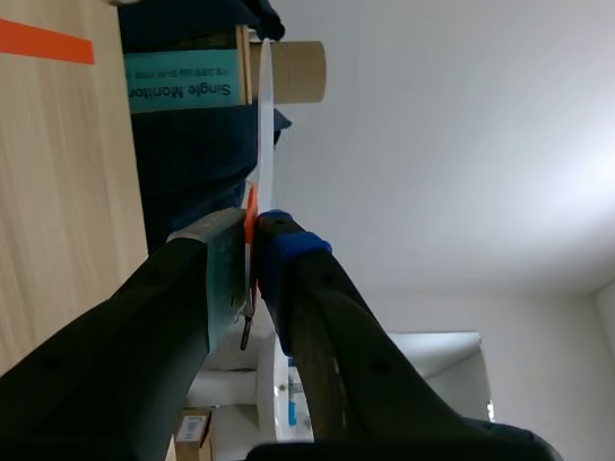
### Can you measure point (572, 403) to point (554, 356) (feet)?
Approximately 0.7 feet.

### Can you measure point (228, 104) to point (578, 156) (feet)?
Approximately 3.9 feet.

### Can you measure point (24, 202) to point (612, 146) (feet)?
Approximately 4.8 feet.

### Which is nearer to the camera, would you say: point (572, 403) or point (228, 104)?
Point (228, 104).

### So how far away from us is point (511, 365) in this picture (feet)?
Approximately 7.4 feet.

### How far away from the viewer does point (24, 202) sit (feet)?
Approximately 0.9 feet.

